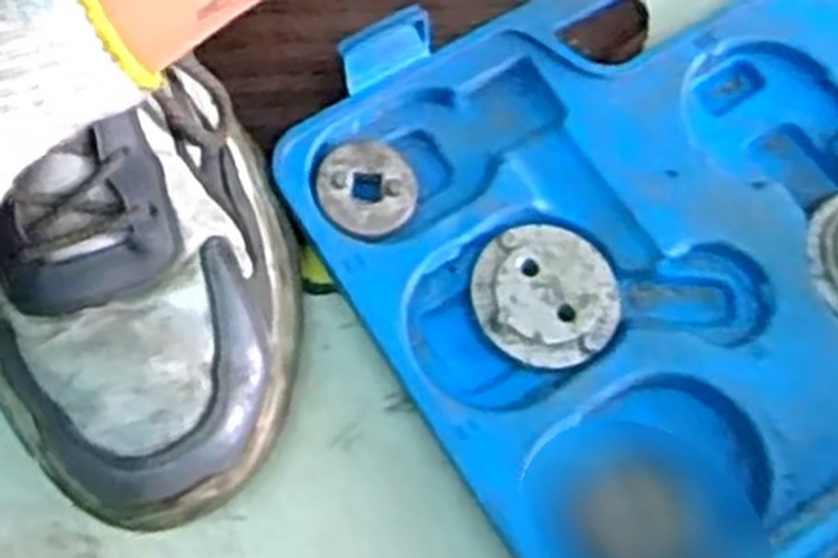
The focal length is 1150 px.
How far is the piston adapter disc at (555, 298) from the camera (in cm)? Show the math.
Edges: (468, 295), (621, 295)
Real span ≈ 5.2 cm
Span in pixels = 621 - 468 = 153 px
Distance from the camera = focal length · real span / span in pixels = 1150 · 5.2 / 153 = 39.1 cm
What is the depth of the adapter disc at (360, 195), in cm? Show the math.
Edges: (313, 188), (419, 188)
Real span ≈ 3.7 cm
Span in pixels = 419 - 313 = 106 px
Distance from the camera = focal length · real span / span in pixels = 1150 · 3.7 / 106 = 40.1 cm
